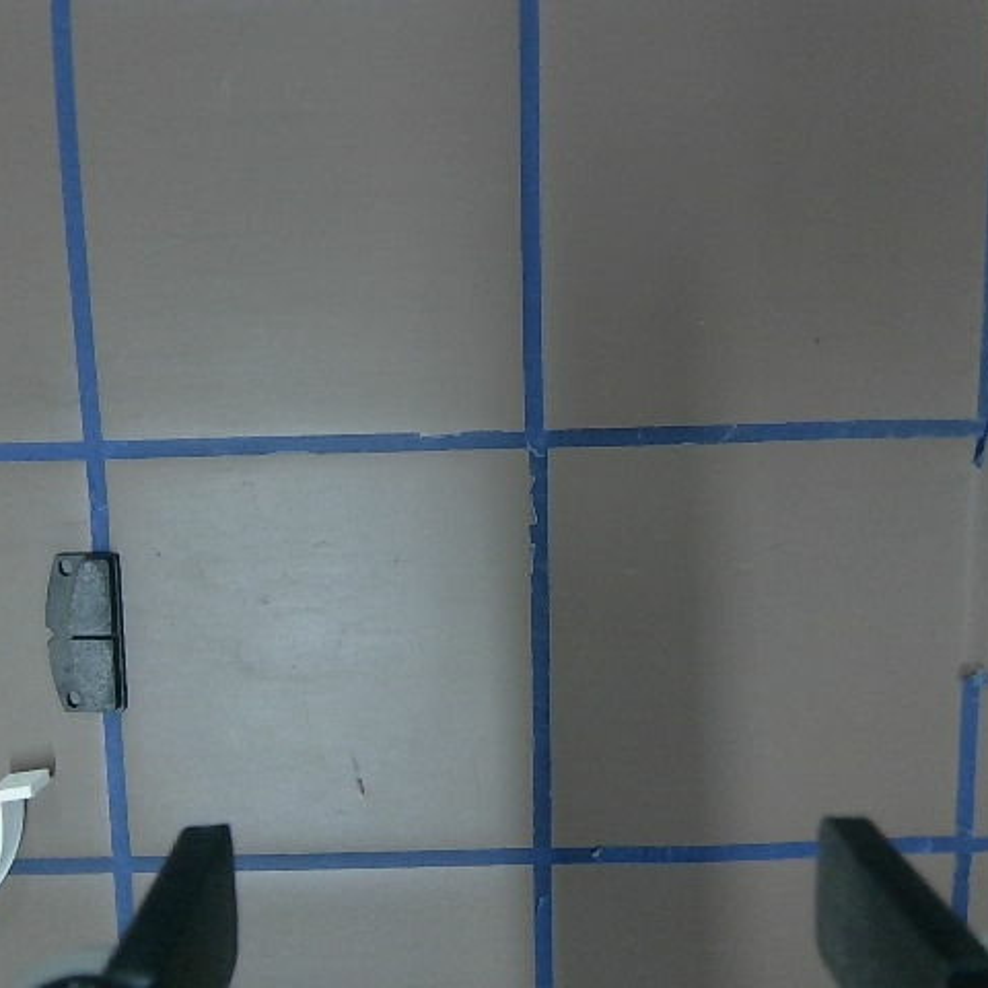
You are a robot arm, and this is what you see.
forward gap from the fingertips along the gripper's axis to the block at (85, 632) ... 35.7 cm
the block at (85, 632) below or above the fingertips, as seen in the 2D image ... above
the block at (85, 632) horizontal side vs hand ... left
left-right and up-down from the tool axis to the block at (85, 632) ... left by 21.3 cm, down by 5.7 cm
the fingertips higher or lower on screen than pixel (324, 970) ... higher
